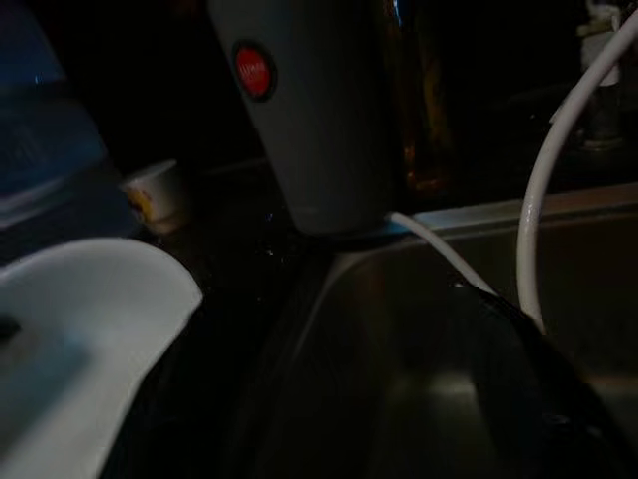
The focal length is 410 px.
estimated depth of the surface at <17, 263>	19 centimetres
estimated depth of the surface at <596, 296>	36 centimetres
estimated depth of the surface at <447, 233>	38 centimetres
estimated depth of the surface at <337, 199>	36 centimetres
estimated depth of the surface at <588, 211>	34 centimetres
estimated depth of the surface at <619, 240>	33 centimetres
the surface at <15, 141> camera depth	49 centimetres
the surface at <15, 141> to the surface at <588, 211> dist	62 centimetres
